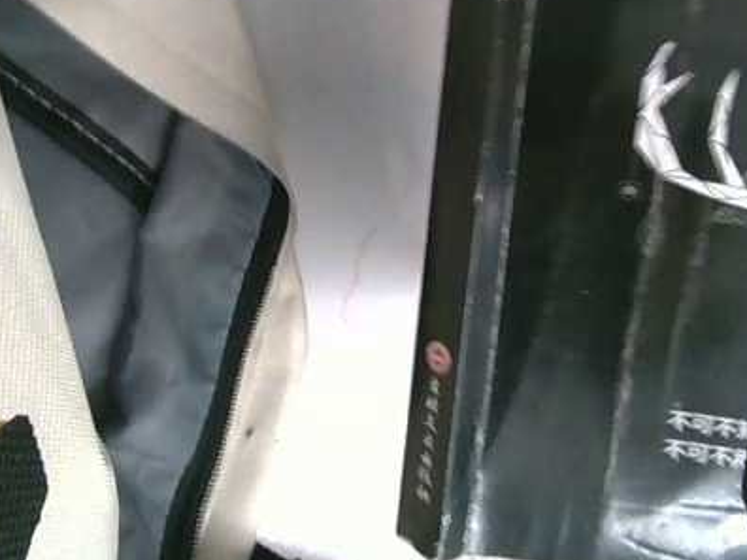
Gust hitting the backpack at (119,230) on its centre-facing side: would it move right or left in the photo?
=> Left.
To centre the book at (706,191) in a zoomed-in view, which direction should the view window pan, right or left?
=> Right.
